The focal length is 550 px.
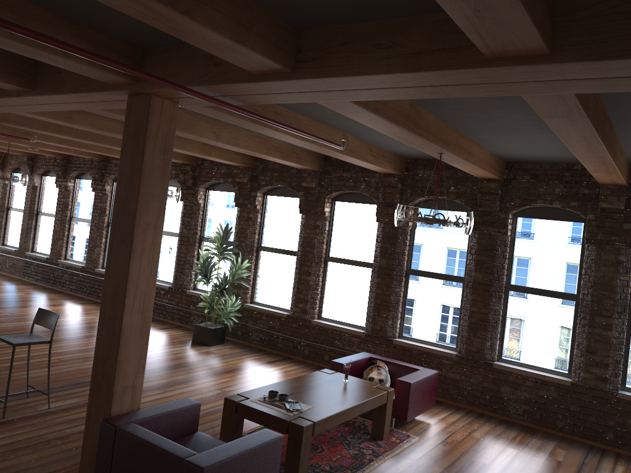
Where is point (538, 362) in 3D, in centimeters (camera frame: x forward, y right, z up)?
(714, 291, -198)

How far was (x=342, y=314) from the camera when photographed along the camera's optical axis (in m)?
8.80

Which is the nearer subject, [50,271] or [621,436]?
[621,436]

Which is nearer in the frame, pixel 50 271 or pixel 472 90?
pixel 472 90

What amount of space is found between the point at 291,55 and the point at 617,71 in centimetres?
174

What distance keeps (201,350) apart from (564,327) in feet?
17.7

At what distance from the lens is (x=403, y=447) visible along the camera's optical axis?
573 centimetres

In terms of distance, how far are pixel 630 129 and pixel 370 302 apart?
15.1 ft

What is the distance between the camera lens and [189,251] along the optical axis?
10.6m

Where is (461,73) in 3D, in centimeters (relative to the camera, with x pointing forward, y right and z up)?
(282, 75, 71)

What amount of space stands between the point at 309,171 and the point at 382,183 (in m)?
1.36

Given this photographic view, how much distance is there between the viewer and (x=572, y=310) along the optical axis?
6969mm

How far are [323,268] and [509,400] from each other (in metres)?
3.44

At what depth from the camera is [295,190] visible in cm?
928

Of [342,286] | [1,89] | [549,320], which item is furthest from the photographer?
[342,286]

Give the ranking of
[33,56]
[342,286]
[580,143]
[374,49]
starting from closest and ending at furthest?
[374,49] → [33,56] → [580,143] → [342,286]

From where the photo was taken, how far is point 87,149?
1028 cm

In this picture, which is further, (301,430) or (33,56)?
(301,430)

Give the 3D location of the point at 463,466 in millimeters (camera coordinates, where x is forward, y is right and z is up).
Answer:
(5461, 1476, -2555)

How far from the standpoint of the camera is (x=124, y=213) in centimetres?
430

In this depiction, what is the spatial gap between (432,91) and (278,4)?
40.1 inches

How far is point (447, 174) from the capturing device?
25.7ft

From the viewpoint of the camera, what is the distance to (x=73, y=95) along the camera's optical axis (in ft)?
15.5
